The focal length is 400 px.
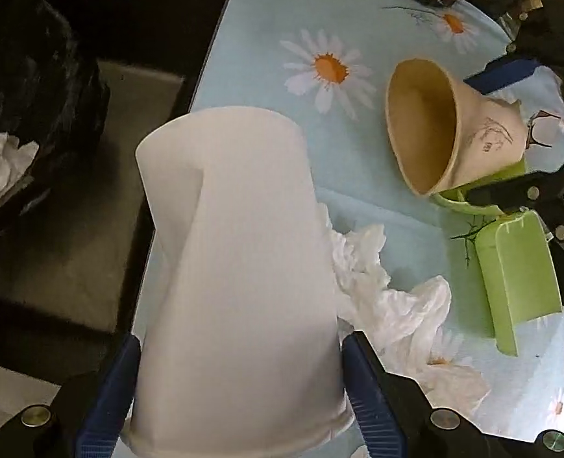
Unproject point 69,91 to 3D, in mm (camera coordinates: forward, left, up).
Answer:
(230, 140, 94)

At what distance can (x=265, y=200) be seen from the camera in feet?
0.357

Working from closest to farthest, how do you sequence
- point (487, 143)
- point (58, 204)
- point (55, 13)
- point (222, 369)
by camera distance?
1. point (222, 369)
2. point (487, 143)
3. point (55, 13)
4. point (58, 204)

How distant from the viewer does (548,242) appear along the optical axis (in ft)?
0.863

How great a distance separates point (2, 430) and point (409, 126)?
0.243 meters

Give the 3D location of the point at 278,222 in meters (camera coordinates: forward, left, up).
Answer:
(0.109, 0.001, 0.002)

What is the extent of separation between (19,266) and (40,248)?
0.027 meters

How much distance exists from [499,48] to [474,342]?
0.902 feet

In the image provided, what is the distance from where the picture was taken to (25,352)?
293 mm

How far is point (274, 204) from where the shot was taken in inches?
4.32

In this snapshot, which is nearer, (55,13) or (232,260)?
(232,260)

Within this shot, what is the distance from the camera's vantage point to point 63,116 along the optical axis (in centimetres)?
22.6

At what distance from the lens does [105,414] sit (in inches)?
3.11

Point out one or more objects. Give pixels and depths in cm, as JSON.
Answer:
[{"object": "crumpled white paper cup", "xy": [235, 279], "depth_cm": 10.0}, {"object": "green carton", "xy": [518, 279], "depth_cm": 24.4}]

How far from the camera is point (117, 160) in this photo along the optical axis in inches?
14.13

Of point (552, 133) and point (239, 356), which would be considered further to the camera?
point (552, 133)

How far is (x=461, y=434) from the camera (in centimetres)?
7.0

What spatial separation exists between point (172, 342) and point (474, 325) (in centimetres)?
22.6
